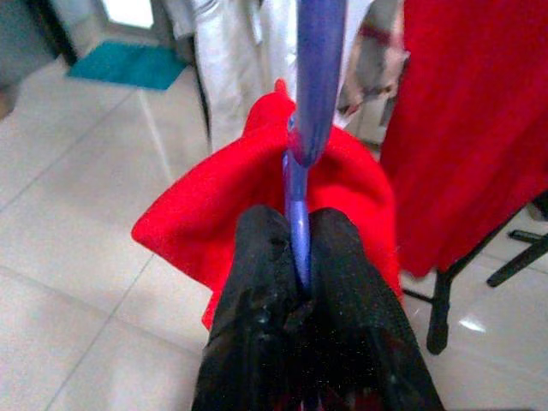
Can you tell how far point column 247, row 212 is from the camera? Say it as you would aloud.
Eight centimetres.
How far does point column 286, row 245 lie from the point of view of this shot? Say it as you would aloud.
Seven centimetres.
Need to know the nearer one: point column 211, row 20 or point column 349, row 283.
Point column 349, row 283.
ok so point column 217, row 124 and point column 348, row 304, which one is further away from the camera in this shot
Point column 217, row 124.
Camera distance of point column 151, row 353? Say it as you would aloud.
Eighty-four centimetres.
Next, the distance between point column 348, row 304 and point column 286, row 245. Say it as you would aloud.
Two centimetres.
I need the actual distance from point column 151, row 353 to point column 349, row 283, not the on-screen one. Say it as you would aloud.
Ninety-one centimetres.
